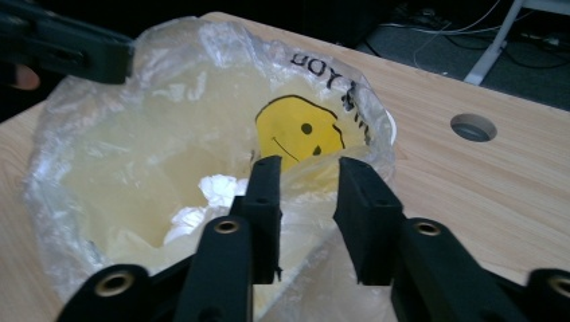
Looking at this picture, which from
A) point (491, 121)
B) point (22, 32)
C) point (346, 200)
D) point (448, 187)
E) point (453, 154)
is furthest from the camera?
point (491, 121)

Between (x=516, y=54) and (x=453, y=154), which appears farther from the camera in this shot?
(x=516, y=54)

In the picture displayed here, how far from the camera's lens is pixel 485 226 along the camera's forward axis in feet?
0.874

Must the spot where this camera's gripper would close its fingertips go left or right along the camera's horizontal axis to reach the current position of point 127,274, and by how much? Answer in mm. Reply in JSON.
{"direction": "left", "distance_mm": 40}

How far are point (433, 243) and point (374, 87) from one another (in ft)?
1.242

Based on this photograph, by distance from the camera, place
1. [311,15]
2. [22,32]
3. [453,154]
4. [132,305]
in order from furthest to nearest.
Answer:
[311,15] → [453,154] → [22,32] → [132,305]

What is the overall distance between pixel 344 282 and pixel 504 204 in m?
0.176

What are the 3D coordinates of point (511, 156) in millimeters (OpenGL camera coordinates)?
(247, 5, -315)

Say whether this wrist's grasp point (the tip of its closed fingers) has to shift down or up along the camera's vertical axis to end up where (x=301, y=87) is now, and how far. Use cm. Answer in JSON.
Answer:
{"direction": "up", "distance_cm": 5.4}

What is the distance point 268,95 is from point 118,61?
0.092 metres

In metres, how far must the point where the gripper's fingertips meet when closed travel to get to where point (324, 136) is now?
0.082

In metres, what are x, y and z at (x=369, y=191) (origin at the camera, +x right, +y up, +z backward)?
(0.023, -0.008, -0.079)

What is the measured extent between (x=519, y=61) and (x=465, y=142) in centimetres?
159.4

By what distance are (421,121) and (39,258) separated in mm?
438

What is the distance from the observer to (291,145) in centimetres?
20.7

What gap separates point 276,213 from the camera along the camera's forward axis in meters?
0.073

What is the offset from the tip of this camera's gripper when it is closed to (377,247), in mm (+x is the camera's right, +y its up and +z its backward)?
(15, -16, 37)

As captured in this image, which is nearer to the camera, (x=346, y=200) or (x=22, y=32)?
(x=346, y=200)

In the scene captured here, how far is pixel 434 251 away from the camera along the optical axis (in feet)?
0.202

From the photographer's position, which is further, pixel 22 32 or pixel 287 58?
pixel 287 58

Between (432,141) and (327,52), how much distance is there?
9.18 inches

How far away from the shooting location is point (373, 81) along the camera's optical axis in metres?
0.422

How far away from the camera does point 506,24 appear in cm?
139.3

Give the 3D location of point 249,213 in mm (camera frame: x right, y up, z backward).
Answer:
(-9, -13, -72)

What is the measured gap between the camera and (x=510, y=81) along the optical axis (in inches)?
54.46

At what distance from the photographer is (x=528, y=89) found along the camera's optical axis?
52.60 inches

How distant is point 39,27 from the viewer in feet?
0.482
